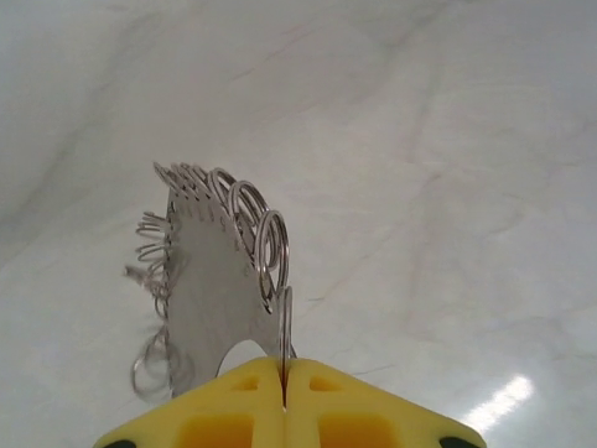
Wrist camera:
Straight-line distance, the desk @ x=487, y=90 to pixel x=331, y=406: 26.8 centimetres.
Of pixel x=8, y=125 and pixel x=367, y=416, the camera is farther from pixel x=8, y=125.
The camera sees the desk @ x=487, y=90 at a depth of 29.3 centimetres.
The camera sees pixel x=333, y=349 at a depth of 25.3 centimetres.
